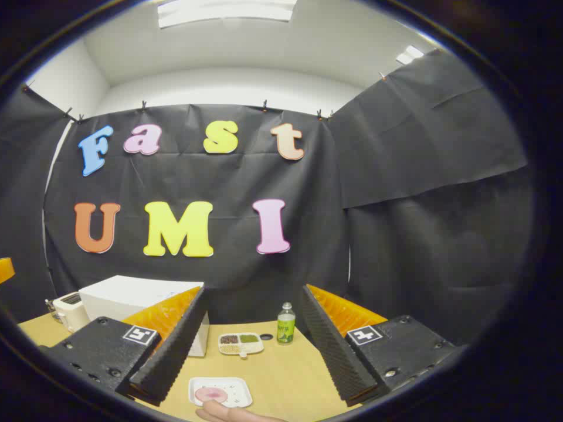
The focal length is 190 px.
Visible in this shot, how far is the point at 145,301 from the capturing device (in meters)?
0.39

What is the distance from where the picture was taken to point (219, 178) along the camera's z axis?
2.947 ft

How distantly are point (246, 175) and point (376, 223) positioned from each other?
71.4 cm

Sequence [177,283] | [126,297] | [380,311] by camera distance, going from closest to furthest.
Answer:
[126,297] → [177,283] → [380,311]

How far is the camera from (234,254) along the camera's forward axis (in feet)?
2.79

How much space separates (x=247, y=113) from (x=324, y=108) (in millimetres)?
643

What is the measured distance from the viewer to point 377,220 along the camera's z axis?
0.85 metres

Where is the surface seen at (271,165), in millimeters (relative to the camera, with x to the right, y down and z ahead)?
(-46, -273, 976)

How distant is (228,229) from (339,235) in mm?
613

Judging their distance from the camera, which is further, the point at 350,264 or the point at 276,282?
the point at 350,264

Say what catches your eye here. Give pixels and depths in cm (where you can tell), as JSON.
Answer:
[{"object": "wooden table", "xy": [281, 375]}, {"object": "toaster", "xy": [70, 310]}, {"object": "white tray", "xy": [234, 391]}, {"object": "sectioned dish", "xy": [240, 344], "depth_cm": 51.4}, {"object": "food", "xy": [211, 394]}]

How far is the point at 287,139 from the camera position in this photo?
1039mm

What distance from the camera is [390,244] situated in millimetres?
768

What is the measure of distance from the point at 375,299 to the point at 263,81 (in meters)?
1.78

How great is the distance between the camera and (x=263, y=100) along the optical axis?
3.532 feet

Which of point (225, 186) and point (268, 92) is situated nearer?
point (225, 186)

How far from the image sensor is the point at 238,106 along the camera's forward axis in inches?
38.56

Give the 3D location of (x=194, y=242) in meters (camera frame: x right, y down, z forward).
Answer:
(-0.403, 0.171, 0.802)
